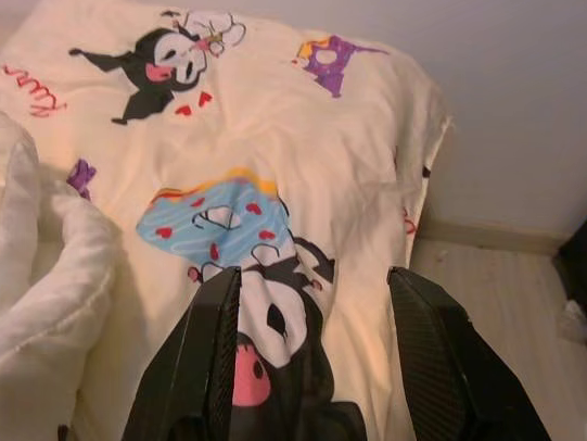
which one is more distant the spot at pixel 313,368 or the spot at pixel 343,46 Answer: Between the spot at pixel 343,46 and the spot at pixel 313,368, the one that lies farther from the camera is the spot at pixel 343,46.
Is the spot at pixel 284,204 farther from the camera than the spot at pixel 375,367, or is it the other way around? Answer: Of the spot at pixel 284,204 and the spot at pixel 375,367, the camera is farther from the spot at pixel 284,204.
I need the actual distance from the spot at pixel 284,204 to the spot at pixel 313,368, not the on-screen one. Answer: Taking depth into account, the spot at pixel 284,204 and the spot at pixel 313,368 are 148 millimeters apart.
